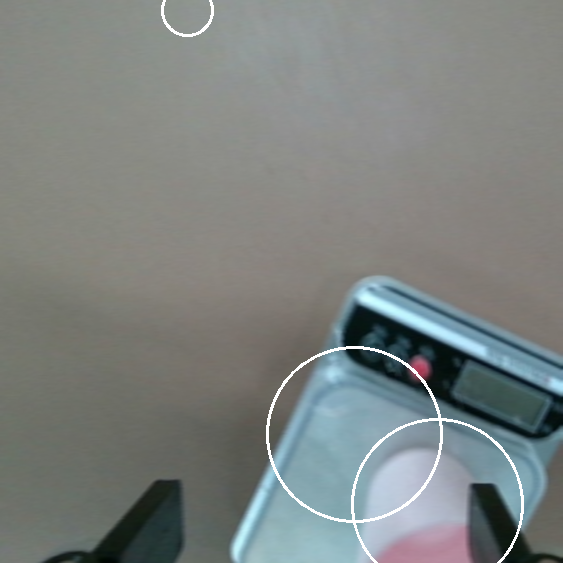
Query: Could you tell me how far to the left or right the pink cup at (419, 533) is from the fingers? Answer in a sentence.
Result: The off-center distance of the pink cup at (419, 533) from the gripper centerline is 3.5 centimetres right.
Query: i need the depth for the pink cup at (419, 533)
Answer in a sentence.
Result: From where the picture was taken, the pink cup at (419, 533) is about 21.3 centimetres away.
